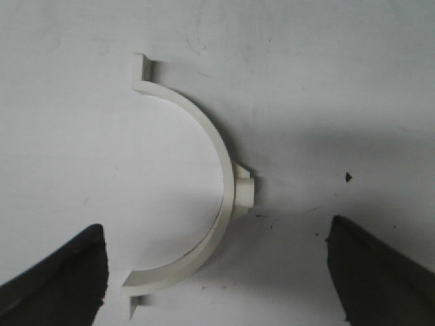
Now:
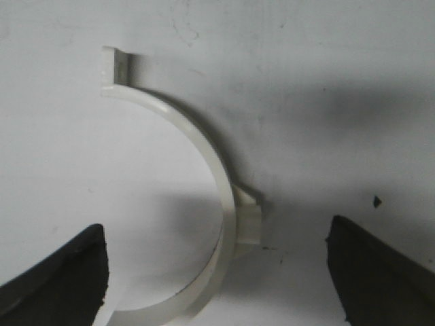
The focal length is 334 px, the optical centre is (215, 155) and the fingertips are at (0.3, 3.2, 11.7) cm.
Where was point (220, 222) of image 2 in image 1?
[221, 194]
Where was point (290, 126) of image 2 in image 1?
[277, 117]
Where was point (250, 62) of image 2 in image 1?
[245, 67]
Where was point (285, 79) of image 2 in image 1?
[273, 80]
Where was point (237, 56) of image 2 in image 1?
[235, 62]
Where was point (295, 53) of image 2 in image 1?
[280, 61]
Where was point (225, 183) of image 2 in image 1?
[226, 158]
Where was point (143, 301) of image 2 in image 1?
[156, 262]
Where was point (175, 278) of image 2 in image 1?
[183, 241]
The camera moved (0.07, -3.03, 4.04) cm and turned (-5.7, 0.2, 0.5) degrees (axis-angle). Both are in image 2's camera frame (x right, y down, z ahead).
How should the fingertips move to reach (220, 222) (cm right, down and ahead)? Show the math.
Match in image 1: (221, 194)
Lens distortion: small
Corrected for the turn = (221, 194) rotated by (5.7, -0.2, -0.5) degrees = (220, 161)
Disparity in y = 161 − 222 = -61 px
Pixels from centre = 161 − 155 = 6 px
Depth = (focal length × move down − pixels from centre × move ahead) ÷ disparity = (334 × (-3.03) − 6 × 4.04) ÷ (-61) = (-1012.02 − 24.24) ÷ (-61) = -1036.26 ÷ (-61) = 17.0 cm
Right of the camera = (x − centre x) × depth ÷ focal length = (220 − 215) × 17.0 ÷ 334 = 0.3 cm
Down from the camera = (y − centre y) × depth ÷ focal length = (222 − 155) × 17.0 ÷ 334 = 3.4 cm
Offset = (right, down, depth) − fingertips = (0.3, 3.4, 17.0) − (0.3, 3.2, 11.7) = (0.0, 0.2, 5.3) cm
Between the fingers? no
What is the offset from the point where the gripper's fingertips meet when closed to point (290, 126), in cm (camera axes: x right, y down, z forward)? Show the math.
Match in image 1: (277, 117)
Lens distortion: small
Corrected for the turn = (277, 117) rotated by (5.7, -0.2, -0.5) degrees = (276, 82)
Disparity in y = 82 − 126 = -44 px
Pixels from centre = 82 − 155 = -73 px
Depth = (focal length × move down − pixels from centre × move ahead) ÷ disparity = (334 × (-3.03) − (-73) × 4.04) ÷ (-44) = (-1012.02 − (-294.92)) ÷ (-44) = -717.1 ÷ (-44) = 16.3 cm
Right of the camera = (x − centre x) × depth ÷ focal length = (290 − 215) × 16.3 ÷ 334 = 3.7 cm
Down from the camera = (y − centre y) × depth ÷ focal length = (126 − 155) × 16.3 ÷ 334 = -1.4 cm
Offset = (right, down, depth) − fingertips = (3.7, -1.4, 16.3) − (0.3, 3.2, 11.7) = (3.4, -4.6, 4.6) cm
Between the fingers? no
